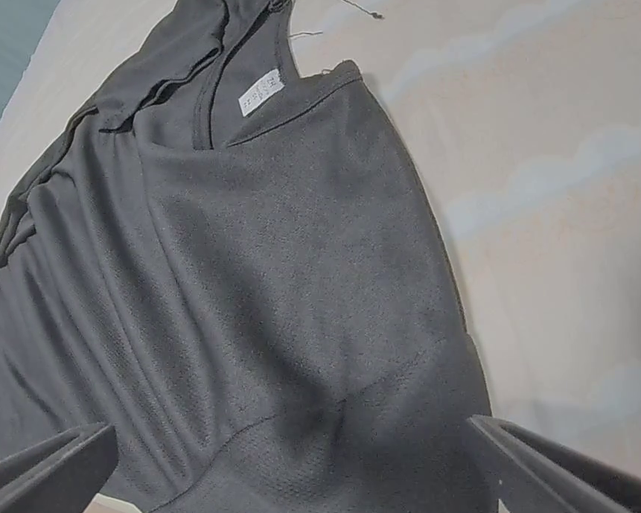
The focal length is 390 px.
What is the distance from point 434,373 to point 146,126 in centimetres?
26.6

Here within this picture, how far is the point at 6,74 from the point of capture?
163.2 cm

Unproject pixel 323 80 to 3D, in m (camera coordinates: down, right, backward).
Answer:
(-0.094, 0.003, -0.197)

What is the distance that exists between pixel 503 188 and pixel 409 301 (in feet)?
0.18

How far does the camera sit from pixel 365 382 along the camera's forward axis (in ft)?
0.47

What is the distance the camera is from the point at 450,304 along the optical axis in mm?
135

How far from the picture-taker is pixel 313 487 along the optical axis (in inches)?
5.08

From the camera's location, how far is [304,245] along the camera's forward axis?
17.4 centimetres

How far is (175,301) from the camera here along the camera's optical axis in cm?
20.9

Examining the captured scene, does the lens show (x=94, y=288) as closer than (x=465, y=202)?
No

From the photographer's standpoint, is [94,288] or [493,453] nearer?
[493,453]

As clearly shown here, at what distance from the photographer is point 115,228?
26.6 centimetres

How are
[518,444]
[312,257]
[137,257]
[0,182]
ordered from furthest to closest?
[0,182] → [137,257] → [312,257] → [518,444]

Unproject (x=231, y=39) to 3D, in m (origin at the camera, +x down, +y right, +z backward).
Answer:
(-0.163, -0.065, -0.260)

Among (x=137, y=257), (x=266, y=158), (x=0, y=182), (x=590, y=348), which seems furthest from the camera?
(x=0, y=182)

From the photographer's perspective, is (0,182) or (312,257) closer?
(312,257)

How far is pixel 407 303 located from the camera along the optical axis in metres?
0.14

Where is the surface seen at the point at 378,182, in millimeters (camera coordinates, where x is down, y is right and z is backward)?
(-32, 25, -164)

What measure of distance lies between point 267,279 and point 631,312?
0.474 feet

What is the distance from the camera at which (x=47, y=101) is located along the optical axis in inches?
20.74

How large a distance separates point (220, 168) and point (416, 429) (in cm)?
17.0

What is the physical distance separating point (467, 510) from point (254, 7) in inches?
12.51

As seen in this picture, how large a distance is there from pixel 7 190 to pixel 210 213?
1.724ft
